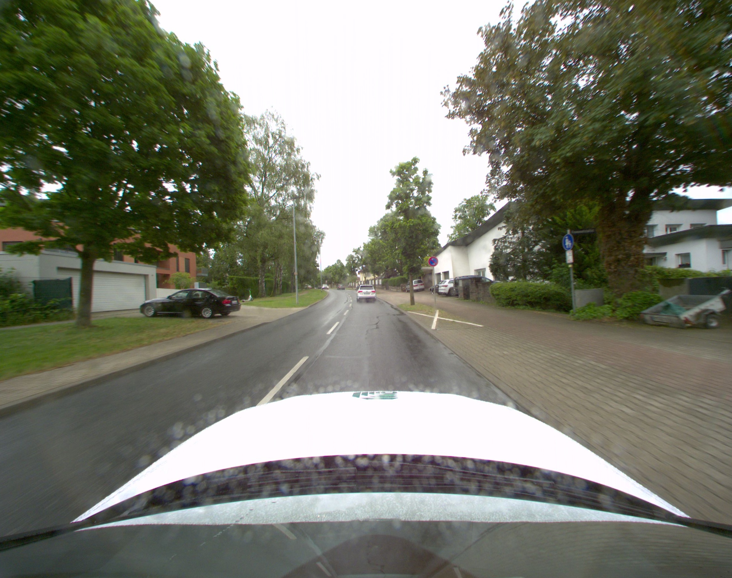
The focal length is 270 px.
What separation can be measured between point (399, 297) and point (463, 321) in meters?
17.7

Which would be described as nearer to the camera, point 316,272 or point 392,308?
point 392,308

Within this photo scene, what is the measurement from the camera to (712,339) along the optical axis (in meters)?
5.78

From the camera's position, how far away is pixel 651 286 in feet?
29.2

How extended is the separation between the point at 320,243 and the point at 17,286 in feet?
77.1

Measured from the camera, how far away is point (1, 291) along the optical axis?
1177cm

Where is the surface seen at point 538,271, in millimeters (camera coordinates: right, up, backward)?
(9291, 854, -15223)

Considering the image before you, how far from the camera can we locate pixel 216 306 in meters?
13.0

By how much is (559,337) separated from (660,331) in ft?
8.72

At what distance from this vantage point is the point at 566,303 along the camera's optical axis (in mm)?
13435

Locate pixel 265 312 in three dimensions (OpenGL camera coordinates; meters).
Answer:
(-5.97, -1.42, -15.45)

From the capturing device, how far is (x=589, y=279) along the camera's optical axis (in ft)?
49.2

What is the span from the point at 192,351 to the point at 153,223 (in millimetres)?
6782

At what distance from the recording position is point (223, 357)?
20.0 feet

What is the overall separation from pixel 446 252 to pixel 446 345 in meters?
27.4

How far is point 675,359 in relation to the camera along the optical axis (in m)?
4.55

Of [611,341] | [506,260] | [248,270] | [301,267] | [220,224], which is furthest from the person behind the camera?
[301,267]

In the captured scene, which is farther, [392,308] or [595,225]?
[392,308]

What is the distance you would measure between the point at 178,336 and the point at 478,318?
10423 millimetres

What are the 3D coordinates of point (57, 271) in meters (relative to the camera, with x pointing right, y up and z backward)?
(-15.31, 0.76, -13.36)

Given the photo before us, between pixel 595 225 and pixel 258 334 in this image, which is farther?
pixel 595 225

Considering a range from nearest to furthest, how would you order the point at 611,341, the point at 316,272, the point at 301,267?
the point at 611,341, the point at 301,267, the point at 316,272

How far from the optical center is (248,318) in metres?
13.1
